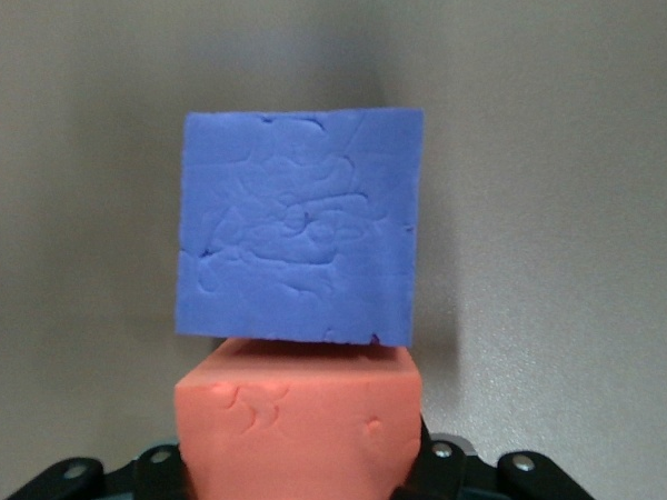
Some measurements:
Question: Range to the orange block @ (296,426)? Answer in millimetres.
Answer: The depth is 103 millimetres.

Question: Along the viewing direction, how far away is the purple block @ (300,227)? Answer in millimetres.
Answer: 106 millimetres, roughly.

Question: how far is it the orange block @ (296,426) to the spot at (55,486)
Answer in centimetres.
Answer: Roughly 5.7 centimetres in a straight line.

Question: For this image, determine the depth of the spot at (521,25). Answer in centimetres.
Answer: The spot at (521,25) sits about 15.7 centimetres away.

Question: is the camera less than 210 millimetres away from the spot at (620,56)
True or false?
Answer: True.

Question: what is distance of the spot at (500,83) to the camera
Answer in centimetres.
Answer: Looks like 15.8 centimetres.

